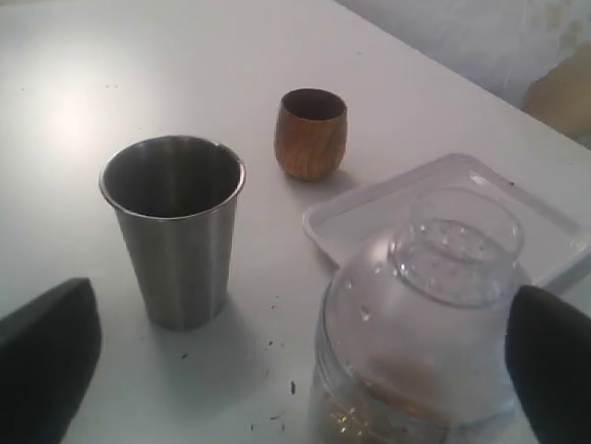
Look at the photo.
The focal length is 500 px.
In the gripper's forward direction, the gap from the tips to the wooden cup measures 38.1 centimeters.
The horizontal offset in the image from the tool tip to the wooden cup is 1.4 centimeters to the right.
